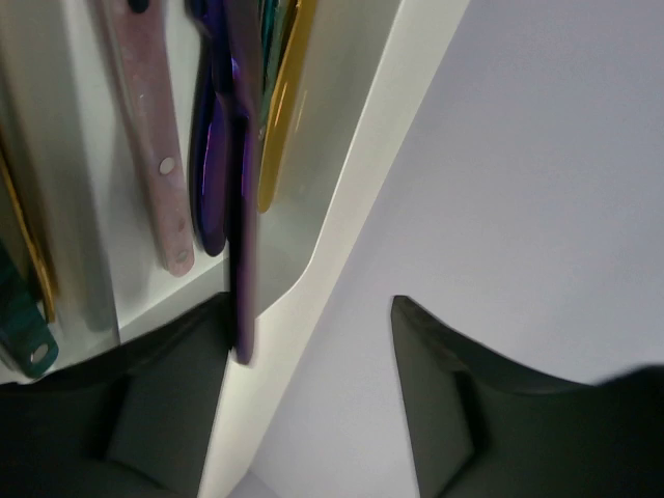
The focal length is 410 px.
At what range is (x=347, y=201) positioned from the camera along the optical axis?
32.1 cm

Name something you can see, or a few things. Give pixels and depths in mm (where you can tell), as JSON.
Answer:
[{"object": "purple utensil", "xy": [241, 208]}, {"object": "pink utensil handle", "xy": [156, 135], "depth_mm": 116}]

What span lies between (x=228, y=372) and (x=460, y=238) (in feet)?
0.82

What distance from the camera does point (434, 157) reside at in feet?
1.24

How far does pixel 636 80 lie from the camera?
0.28 metres

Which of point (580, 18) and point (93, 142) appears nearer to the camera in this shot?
point (93, 142)

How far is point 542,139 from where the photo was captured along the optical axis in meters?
0.32

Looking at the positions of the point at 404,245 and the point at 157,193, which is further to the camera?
the point at 404,245

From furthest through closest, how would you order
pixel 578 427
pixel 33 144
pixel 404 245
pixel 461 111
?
pixel 404 245 → pixel 461 111 → pixel 33 144 → pixel 578 427

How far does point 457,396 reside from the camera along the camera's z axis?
7.7 cm

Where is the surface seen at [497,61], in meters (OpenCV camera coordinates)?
(0.134, -0.153, 0.318)

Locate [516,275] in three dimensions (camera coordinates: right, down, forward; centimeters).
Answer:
(17.9, 1.9, 38.4)

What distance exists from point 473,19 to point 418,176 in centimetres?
13.8

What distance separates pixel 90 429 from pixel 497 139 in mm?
356

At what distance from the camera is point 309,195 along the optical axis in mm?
179

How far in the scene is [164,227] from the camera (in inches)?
5.60

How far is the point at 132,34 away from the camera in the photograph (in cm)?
9.3

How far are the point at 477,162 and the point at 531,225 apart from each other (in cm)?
7.4
